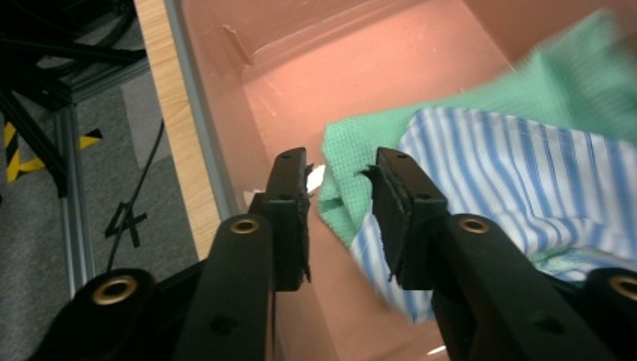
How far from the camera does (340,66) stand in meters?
0.24

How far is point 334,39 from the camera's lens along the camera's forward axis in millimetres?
245

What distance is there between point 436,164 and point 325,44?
0.13m

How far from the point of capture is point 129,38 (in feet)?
4.07

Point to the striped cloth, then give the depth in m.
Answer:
(526, 173), 0.160 m

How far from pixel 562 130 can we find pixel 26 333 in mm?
1341

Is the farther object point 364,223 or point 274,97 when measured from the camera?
point 274,97

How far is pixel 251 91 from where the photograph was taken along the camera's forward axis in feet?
0.80

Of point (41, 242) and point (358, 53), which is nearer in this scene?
point (358, 53)

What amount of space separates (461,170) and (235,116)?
12.5 centimetres

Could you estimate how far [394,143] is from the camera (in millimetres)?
183

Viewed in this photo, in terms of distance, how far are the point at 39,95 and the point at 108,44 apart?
0.980ft

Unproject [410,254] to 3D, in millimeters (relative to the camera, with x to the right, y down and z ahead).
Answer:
(24, 19, 83)

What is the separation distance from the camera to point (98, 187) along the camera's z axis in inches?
41.96

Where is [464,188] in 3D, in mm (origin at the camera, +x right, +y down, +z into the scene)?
(73, 4, 162)

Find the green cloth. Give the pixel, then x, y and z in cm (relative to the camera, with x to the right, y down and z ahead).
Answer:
(577, 68), at (12.7, -5.5, 15.8)

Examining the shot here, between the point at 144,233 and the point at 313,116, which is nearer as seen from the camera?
the point at 313,116

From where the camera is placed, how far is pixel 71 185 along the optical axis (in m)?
1.08

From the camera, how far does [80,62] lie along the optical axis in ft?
3.86
